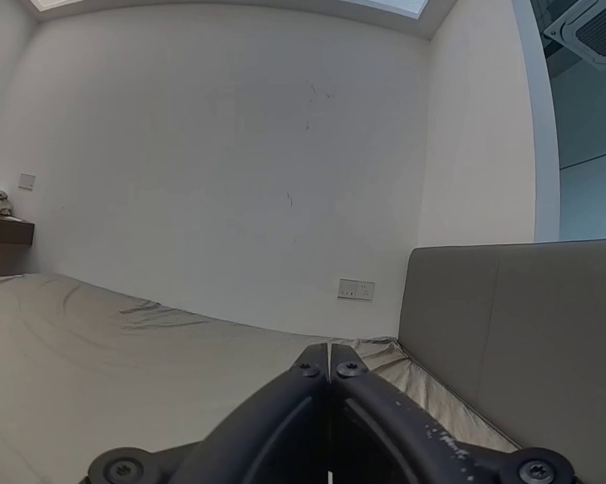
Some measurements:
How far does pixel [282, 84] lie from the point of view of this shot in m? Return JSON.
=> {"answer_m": 1.477}
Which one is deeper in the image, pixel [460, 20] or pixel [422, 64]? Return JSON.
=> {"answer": "pixel [422, 64]"}
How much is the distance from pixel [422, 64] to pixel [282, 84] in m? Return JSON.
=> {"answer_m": 0.869}
